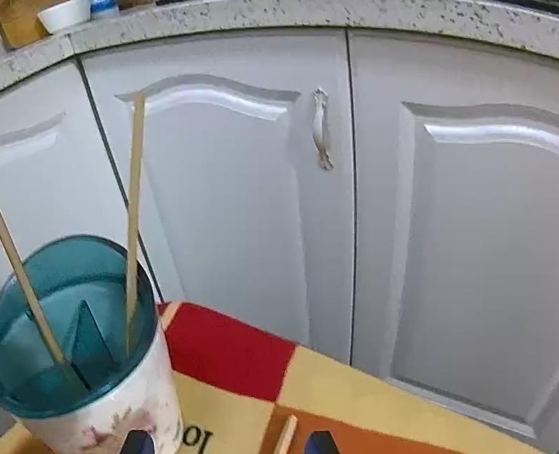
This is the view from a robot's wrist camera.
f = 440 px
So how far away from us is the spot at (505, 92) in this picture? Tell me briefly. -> Maybe 412 millimetres.
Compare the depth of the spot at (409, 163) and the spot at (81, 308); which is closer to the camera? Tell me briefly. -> Going with the spot at (81, 308).
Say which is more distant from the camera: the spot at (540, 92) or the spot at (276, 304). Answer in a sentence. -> The spot at (276, 304) sits farther back.
